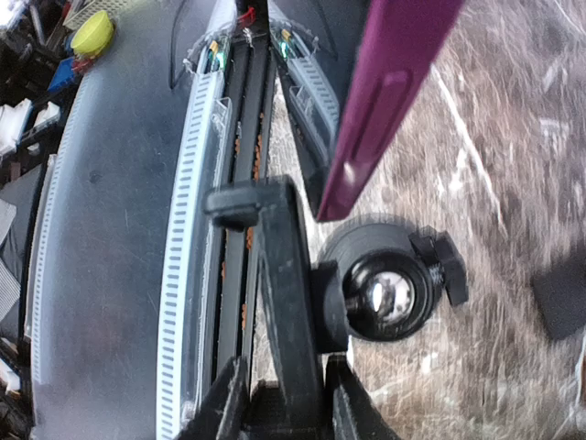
- How much farther than the point at (521, 236) is the point at (196, 74) from the camera? Give it in centimeters.
- roughly 19.1cm
- Between the point at (495, 417) and the point at (479, 16), which is at greater depth?
- the point at (479, 16)
- Please report the distance between the lens and the point at (92, 307). Give it in centimeters.
- roughly 39.6cm
- Camera distance of the point at (93, 172)? Give it in centimeters.
- roughly 46.3cm
- how far away is the point at (196, 74) from the point at (93, 172)
Give it in centimeters.
- roughly 23.9cm
- Say the depth of the point at (148, 361). Give it in centimeters.
- roughly 34.0cm
- Kindly provide the distance between the point at (92, 307) and the point at (148, 361). Give it in centimeters.
- roughly 13.7cm
